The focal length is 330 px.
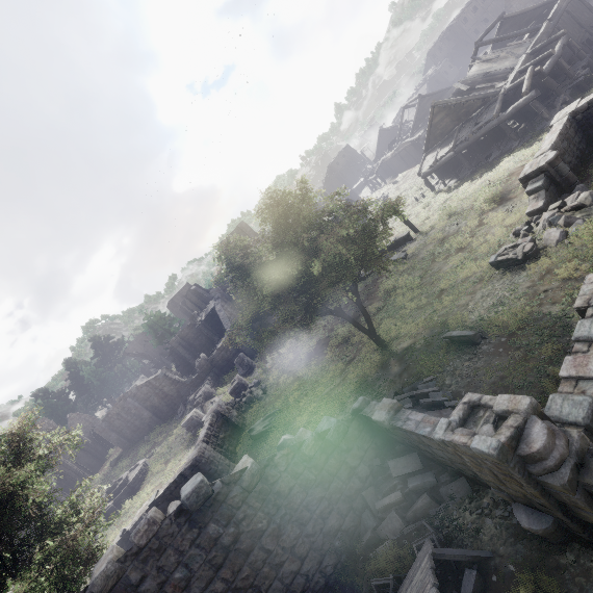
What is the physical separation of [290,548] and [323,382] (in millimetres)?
10849

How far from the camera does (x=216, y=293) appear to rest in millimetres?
44928

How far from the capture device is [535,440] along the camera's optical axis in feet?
18.3

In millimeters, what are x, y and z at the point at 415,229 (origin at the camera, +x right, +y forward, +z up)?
(9757, 28058, 5471)

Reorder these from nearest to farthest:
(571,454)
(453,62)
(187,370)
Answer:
(571,454) → (187,370) → (453,62)

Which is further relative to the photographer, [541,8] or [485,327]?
[541,8]

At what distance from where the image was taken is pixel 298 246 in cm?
1517

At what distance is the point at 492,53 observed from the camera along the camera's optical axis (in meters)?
31.6

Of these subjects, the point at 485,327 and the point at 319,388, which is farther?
the point at 319,388

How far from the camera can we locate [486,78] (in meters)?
29.7

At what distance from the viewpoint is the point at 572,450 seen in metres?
5.47

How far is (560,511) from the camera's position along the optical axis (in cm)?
574

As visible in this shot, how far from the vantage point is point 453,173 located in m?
32.2

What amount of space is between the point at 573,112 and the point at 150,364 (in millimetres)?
81855

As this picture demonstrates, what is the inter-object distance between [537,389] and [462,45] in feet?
246

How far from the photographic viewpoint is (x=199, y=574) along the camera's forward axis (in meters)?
7.93

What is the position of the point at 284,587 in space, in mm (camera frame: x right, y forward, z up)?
(-327, 8549, -7721)

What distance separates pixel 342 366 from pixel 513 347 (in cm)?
934

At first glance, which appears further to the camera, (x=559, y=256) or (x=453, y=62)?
(x=453, y=62)

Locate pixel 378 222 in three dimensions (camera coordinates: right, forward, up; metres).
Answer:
(3.91, 16.37, 3.56)

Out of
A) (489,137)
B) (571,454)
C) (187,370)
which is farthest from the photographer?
(187,370)

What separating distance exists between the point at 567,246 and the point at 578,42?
29143 mm

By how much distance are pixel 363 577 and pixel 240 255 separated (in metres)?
12.4
